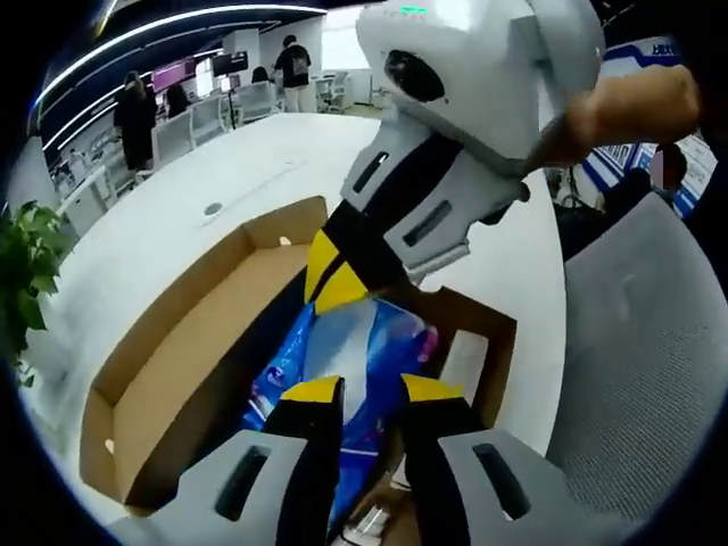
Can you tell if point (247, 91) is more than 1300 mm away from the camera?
Yes.

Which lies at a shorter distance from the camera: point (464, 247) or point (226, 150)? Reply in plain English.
Point (464, 247) is closest.

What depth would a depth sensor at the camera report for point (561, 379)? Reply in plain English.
Point (561, 379) sits about 187 mm away.

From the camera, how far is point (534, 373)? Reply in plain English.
It's roughly 196 mm from the lens.

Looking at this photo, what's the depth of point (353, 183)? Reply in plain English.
Maybe 122 mm.

